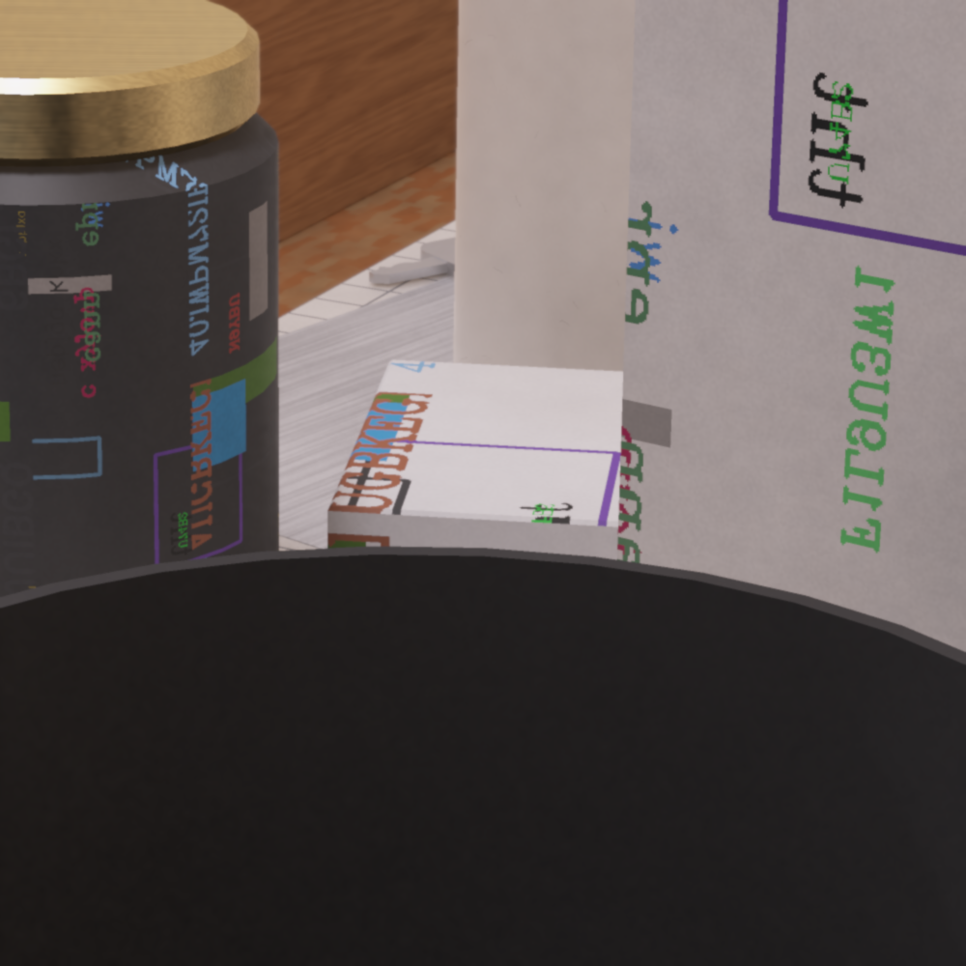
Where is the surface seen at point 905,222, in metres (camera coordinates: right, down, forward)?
(0.065, -0.040, 0.564)

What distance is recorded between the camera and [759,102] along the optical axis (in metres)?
0.571

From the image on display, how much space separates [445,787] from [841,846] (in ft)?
0.182

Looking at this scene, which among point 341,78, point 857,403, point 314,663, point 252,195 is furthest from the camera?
point 341,78

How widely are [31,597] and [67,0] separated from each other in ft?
0.708

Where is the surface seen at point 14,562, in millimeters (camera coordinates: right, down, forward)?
(-80, 14, 632)

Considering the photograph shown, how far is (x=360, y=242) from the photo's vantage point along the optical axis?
3.126m

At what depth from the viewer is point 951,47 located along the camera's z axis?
0.551m

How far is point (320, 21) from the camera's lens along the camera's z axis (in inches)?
122.55

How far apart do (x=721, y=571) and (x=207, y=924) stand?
0.135 meters

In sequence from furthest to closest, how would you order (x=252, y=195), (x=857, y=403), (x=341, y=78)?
(x=341, y=78)
(x=252, y=195)
(x=857, y=403)

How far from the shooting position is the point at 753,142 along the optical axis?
57.4 cm

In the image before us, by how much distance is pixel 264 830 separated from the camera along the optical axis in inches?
19.56

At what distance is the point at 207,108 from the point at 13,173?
35mm

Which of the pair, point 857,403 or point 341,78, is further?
point 341,78

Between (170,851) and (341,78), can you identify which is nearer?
(170,851)

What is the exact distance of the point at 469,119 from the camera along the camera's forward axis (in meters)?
0.807

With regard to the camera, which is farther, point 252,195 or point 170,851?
point 252,195

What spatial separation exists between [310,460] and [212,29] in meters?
0.171

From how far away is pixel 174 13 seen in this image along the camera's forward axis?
0.653 meters

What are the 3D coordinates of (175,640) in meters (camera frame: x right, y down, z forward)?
(-0.040, 0.021, 0.484)

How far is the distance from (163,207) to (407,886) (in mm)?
159

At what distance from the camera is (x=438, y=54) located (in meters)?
3.329
